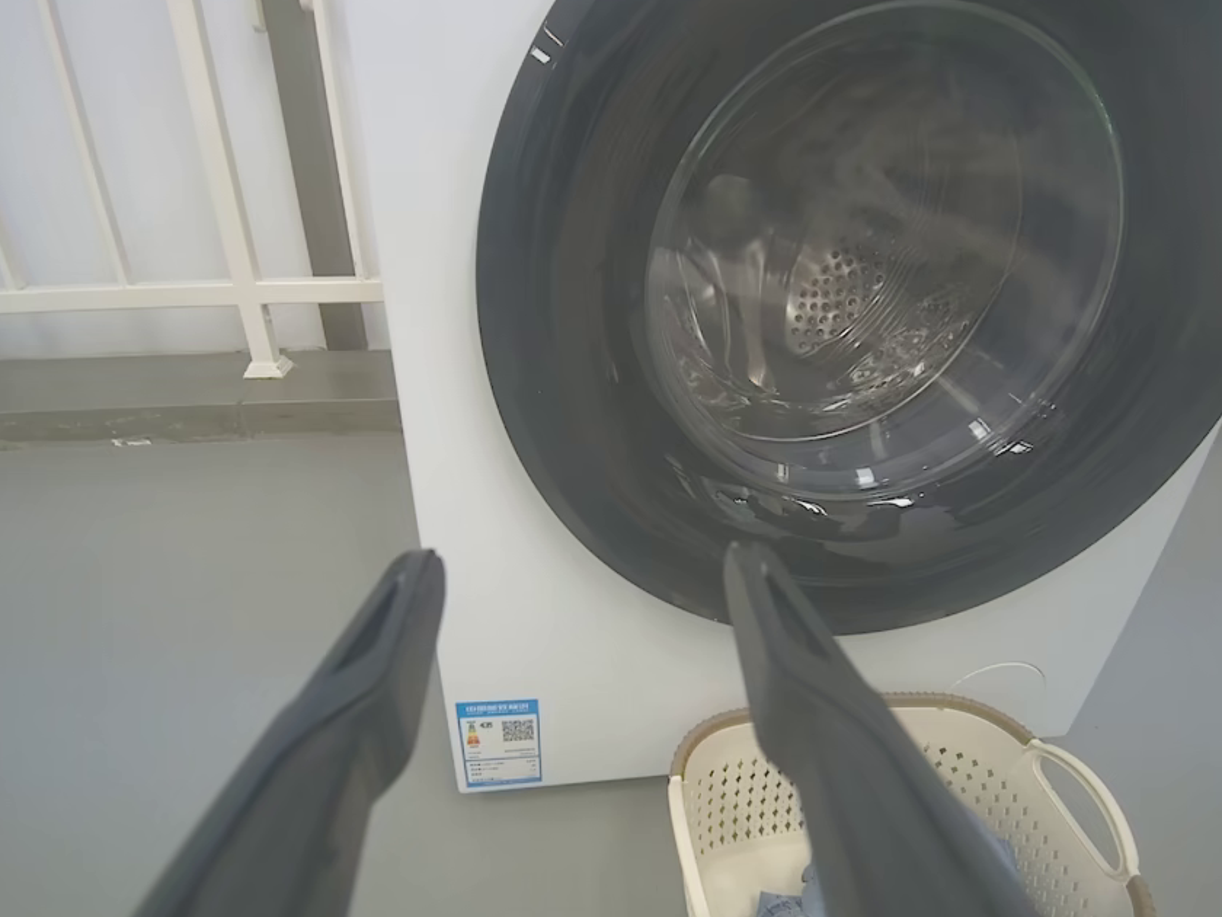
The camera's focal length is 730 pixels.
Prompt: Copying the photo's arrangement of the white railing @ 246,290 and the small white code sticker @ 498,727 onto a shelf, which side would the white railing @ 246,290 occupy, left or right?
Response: Left

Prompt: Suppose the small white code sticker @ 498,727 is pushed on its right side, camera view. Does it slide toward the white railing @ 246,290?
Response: Yes

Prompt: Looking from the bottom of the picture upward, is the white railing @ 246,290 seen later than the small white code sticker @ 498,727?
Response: Yes

